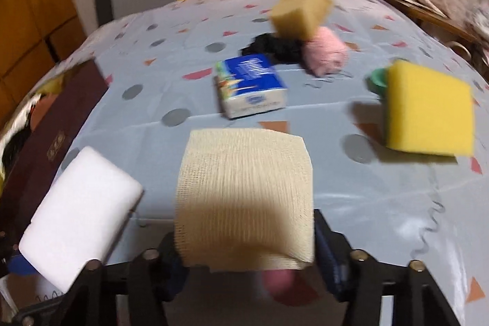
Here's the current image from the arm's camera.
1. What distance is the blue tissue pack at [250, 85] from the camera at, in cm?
17.2 cm
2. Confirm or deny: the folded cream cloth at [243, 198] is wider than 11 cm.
Nope
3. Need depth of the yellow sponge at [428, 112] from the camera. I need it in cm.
11.8 cm
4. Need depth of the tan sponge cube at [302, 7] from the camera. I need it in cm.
18.0 cm
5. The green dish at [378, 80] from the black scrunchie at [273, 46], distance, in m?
0.125 m
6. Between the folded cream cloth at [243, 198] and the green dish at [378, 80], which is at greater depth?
The green dish
